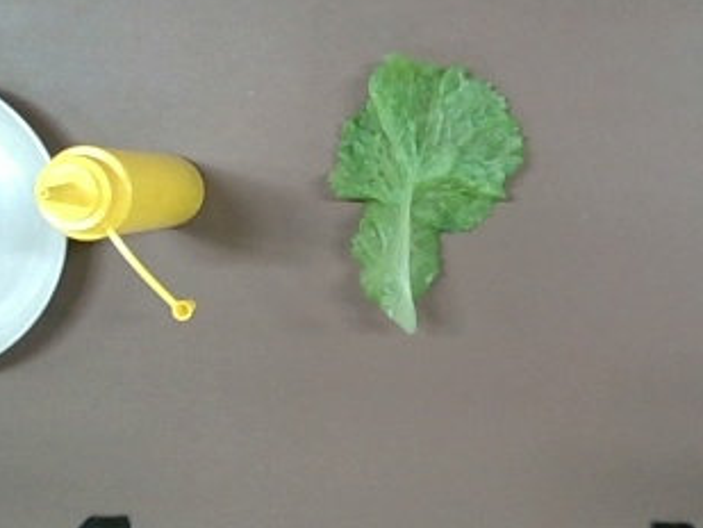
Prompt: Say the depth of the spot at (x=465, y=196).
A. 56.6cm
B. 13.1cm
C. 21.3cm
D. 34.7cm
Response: A.

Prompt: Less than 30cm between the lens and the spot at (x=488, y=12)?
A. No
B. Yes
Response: A.

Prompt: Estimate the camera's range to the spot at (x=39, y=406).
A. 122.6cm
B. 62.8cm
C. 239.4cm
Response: B.

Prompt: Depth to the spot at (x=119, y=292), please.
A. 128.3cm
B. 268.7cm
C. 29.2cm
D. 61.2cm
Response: D.

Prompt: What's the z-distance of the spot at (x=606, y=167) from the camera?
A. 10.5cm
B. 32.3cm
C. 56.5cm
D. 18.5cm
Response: C.

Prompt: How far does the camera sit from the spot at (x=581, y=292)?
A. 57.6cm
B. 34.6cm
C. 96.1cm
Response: A.

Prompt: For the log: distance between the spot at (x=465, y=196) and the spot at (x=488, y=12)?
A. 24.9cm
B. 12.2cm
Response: B.

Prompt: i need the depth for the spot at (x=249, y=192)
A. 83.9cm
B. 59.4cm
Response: B.

